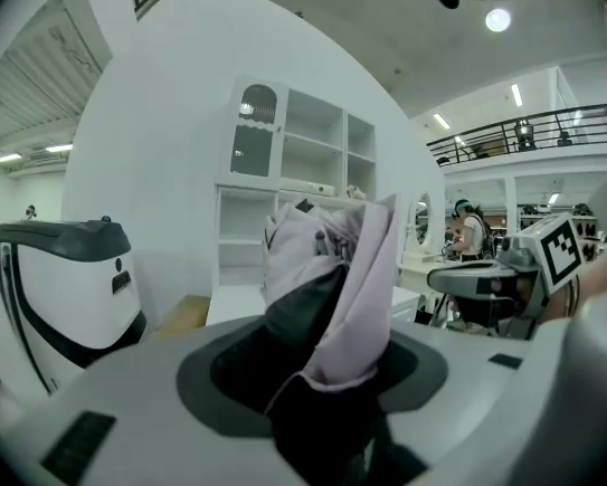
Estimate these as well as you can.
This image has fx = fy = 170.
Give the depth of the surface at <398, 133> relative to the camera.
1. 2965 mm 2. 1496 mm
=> 2
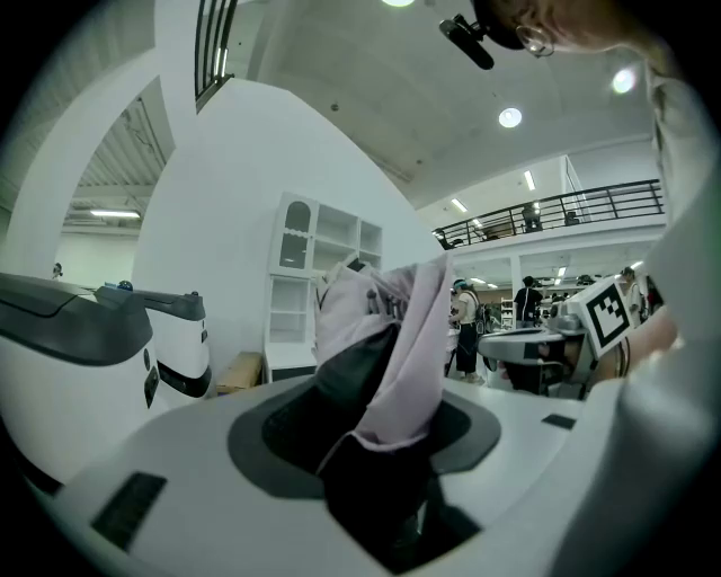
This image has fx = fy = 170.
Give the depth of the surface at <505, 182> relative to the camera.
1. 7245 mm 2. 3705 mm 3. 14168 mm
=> 2
